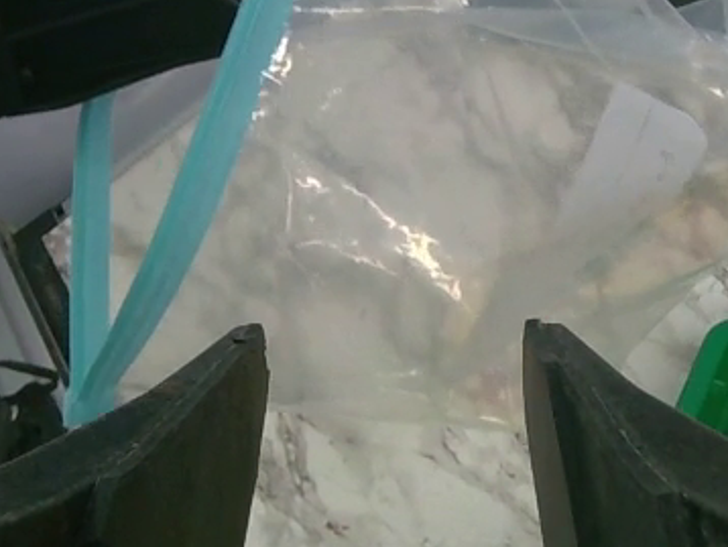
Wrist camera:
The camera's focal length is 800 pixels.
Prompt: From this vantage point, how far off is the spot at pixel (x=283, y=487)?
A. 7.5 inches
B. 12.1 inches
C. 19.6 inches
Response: C

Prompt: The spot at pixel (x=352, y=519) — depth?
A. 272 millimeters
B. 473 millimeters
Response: B

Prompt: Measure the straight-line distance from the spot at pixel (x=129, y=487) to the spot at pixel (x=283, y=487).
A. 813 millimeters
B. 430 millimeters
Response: B

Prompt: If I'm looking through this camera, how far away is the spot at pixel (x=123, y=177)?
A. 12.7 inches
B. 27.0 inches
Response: B

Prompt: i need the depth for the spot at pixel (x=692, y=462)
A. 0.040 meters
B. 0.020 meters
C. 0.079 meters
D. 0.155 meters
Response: C

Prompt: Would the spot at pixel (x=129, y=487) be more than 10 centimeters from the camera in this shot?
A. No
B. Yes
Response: A

